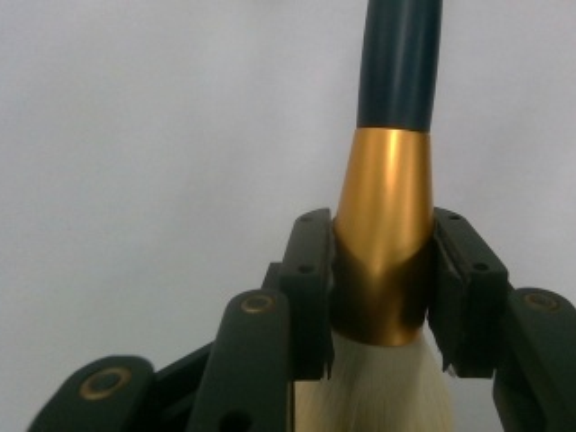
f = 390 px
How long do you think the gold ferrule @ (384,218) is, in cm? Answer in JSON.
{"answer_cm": 4.1}
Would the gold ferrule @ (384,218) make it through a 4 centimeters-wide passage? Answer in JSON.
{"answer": true}
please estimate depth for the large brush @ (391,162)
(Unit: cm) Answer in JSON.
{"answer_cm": 7.4}
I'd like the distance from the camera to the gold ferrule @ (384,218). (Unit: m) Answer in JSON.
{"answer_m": 0.074}
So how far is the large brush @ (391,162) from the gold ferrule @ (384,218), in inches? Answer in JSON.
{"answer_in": 0.4}
